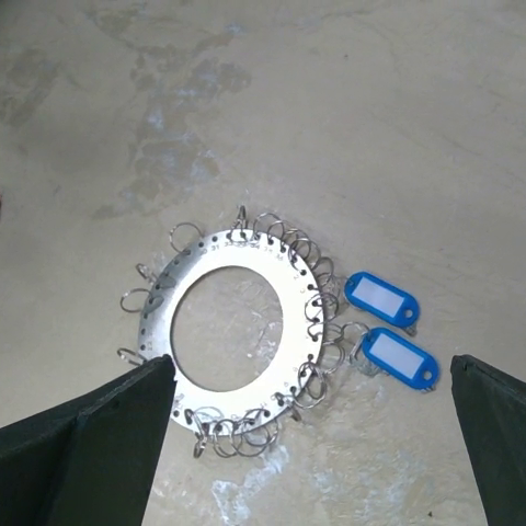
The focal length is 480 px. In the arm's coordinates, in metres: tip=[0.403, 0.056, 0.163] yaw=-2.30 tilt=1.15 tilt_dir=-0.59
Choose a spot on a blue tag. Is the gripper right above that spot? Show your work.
Blue tag: pixel (392, 353)
Spot straight below the gripper: (388, 387)
Offset right in the image ≈ 0.005 m
Offset up in the image ≈ 0.019 m
Image right, in the arm's axes = (cos(yaw), sin(yaw)) = (cos(-2.30), sin(-2.30)) = (-0.666, -0.746)
Image up, in the arm's axes = (-sin(yaw), cos(yaw)) = (0.746, -0.666)
Move = offset right × image right + offset up × image up = 0.005 × (-0.666, -0.746) + 0.019 × (0.746, -0.666) = (0.011, -0.016) m
Target = tip + move = (0.403, 0.056) + (0.011, -0.016) = (0.414, 0.040) m
Distance to move = √(0.011² + (-0.016)²) = 0.019 m
Lined up (within 0.02 m)? 0.019 < 0.02, so yes
